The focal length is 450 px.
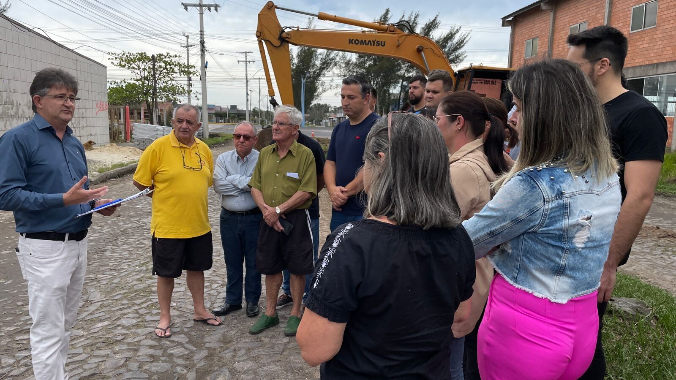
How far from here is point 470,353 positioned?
2680mm

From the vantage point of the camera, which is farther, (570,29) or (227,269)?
(570,29)

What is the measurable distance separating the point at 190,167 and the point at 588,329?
341cm

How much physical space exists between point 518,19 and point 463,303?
84.5 feet

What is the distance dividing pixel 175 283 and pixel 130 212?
4.57 m

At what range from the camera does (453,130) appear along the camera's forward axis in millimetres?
2709

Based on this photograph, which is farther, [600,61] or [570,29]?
[570,29]

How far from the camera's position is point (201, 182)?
4.19 m

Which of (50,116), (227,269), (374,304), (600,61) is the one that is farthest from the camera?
(227,269)

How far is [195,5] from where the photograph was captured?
3541cm

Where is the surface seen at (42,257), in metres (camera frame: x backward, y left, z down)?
(-2.97, 1.96, 0.45)

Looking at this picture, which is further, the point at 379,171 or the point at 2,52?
the point at 2,52

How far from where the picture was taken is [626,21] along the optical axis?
665 inches

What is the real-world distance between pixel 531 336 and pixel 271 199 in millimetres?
2921

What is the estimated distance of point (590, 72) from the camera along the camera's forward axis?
2637 millimetres

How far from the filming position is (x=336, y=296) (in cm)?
152

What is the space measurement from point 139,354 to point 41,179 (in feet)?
5.40

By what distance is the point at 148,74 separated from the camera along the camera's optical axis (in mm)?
33312

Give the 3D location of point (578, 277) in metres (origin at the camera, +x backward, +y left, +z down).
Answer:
(-1.78, -0.96, 0.35)

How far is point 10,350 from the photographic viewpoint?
3758 millimetres

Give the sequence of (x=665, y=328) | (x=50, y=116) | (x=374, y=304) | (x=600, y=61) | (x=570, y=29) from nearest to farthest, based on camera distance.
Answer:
(x=374, y=304), (x=600, y=61), (x=50, y=116), (x=665, y=328), (x=570, y=29)

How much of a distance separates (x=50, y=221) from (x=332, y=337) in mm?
2405

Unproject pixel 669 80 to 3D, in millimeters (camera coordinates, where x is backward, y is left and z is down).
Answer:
(-15305, -11381, -3760)
